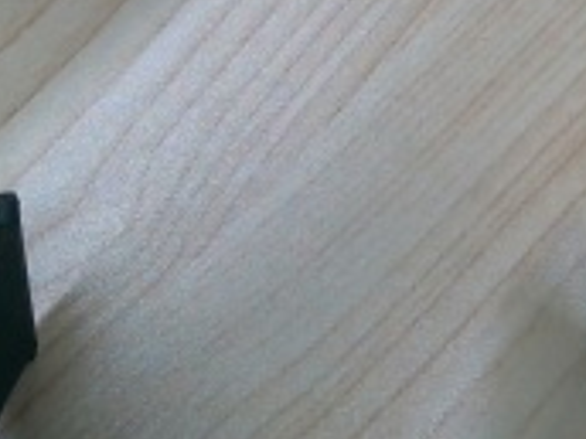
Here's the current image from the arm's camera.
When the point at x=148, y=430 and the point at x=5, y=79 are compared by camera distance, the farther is the point at x=5, y=79.
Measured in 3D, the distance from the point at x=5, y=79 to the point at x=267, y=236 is 5.1 cm.
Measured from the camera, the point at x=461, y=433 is 9.8 cm away.
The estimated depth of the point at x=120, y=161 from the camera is 11.4 cm.
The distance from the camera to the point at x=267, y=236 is 10.9 cm.
